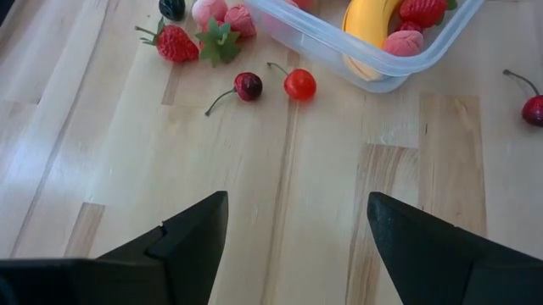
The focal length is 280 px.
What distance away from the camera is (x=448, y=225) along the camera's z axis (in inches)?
2.93

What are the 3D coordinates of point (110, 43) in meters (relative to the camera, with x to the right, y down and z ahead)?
(-0.168, -0.114, 0.279)

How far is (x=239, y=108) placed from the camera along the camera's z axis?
0.770 ft

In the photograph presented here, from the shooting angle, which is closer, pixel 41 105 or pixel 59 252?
pixel 59 252

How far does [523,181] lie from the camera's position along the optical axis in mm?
188

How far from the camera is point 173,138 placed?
0.23 meters

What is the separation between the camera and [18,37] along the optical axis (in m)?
0.30

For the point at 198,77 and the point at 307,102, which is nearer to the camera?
the point at 307,102

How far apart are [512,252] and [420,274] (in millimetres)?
22

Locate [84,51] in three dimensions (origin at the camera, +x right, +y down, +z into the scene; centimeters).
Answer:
(-19.7, -10.7, 28.2)

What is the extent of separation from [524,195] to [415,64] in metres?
0.12

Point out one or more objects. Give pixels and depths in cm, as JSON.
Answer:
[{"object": "tub wall", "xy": [335, 62], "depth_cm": 23.7}]

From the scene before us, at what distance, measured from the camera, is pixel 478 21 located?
0.23m

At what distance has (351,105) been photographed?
0.728ft

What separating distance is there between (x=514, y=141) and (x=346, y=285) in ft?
0.52

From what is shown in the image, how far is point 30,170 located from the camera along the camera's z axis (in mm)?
246

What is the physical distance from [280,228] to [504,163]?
16.6 centimetres

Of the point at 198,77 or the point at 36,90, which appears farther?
the point at 36,90
